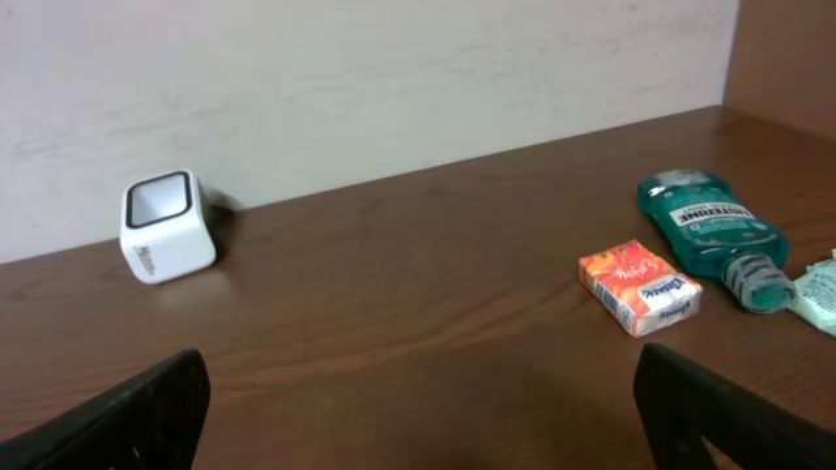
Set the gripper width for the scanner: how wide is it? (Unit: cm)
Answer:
8.9 cm
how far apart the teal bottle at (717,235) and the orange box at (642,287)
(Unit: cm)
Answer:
8.3 cm
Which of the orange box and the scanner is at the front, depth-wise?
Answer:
The orange box
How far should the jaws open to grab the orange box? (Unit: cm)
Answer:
7.3 cm
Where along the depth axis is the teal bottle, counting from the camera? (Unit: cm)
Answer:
32.4 cm
